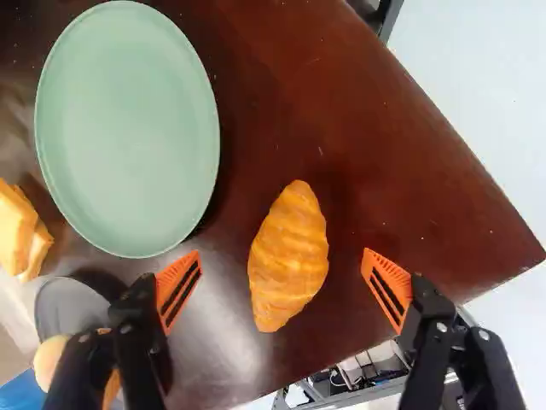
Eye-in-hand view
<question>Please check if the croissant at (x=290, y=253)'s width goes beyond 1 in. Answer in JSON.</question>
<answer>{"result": true}</answer>
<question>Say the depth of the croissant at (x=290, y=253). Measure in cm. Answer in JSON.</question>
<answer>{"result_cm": 15}</answer>
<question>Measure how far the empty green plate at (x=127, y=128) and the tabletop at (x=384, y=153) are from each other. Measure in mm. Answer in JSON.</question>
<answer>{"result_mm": 255}</answer>
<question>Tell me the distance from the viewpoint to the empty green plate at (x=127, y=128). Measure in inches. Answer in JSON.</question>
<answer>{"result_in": 8}</answer>
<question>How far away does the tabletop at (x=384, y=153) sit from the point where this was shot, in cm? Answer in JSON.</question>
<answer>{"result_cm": 16}</answer>
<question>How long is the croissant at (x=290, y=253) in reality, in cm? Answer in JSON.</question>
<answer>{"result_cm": 12}</answer>
